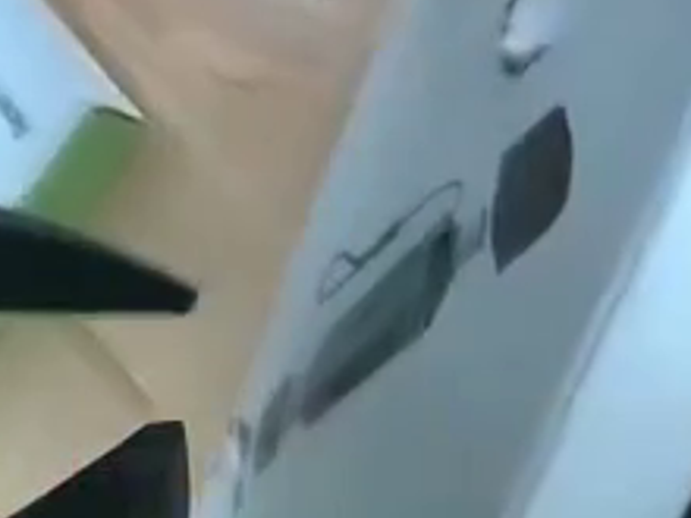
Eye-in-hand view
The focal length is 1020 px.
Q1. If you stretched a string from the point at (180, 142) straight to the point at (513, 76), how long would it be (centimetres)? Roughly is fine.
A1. 9 centimetres.

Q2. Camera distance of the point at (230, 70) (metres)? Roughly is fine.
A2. 0.18 metres.

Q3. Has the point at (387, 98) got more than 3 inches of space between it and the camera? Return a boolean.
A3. True

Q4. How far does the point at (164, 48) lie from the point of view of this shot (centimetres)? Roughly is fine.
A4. 19 centimetres.

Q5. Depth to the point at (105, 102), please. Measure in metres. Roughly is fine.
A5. 0.19 metres.

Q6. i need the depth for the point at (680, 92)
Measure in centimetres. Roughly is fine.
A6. 8 centimetres.

